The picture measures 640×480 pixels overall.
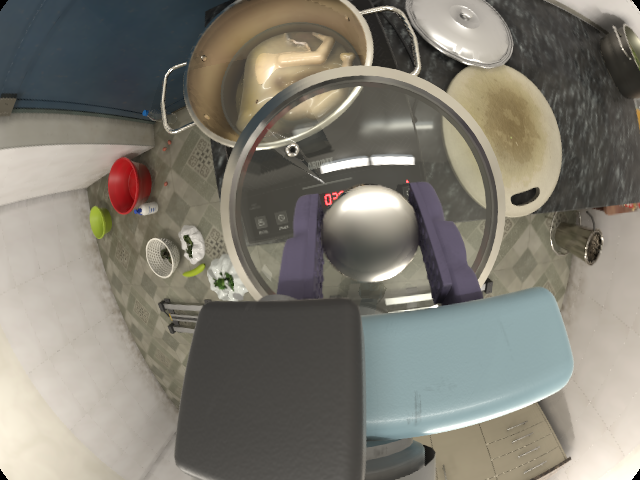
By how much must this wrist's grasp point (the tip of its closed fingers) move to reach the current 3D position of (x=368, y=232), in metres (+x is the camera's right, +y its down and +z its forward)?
(0.018, 0.014, -0.021)

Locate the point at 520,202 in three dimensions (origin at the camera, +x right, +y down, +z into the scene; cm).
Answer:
(37.4, -7.0, 32.8)

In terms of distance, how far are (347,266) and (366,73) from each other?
11.0cm

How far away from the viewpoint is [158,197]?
4.178 ft

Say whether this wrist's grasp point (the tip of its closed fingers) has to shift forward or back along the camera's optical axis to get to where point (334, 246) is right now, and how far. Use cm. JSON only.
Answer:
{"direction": "back", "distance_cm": 1.7}

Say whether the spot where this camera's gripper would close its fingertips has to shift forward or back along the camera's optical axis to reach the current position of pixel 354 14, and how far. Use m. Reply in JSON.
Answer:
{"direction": "forward", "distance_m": 0.026}

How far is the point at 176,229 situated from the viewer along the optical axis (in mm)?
1308

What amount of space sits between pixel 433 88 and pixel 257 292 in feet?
0.575

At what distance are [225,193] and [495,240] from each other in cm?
18.0

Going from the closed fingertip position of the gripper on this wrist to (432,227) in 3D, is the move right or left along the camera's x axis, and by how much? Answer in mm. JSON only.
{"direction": "right", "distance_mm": 42}

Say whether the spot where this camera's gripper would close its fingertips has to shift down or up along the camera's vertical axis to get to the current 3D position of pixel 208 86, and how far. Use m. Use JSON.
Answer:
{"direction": "up", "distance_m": 0.163}

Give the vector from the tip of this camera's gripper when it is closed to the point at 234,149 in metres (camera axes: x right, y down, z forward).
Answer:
(-0.056, -0.040, 0.019)

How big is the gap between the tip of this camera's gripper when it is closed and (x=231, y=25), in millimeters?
256

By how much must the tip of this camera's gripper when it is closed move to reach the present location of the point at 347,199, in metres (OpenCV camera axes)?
(0.010, 0.001, -0.022)

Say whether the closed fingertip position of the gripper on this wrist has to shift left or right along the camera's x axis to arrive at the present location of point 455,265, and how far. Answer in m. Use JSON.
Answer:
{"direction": "right", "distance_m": 0.045}

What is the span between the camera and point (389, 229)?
0.095 metres

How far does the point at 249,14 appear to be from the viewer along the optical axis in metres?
0.174

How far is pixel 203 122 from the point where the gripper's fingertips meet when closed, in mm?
168

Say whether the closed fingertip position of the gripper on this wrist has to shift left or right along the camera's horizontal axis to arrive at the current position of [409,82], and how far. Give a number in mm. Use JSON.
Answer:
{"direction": "right", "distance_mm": 51}

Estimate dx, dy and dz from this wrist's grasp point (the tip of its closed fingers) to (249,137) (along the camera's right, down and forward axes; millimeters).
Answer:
(-45, -45, 15)
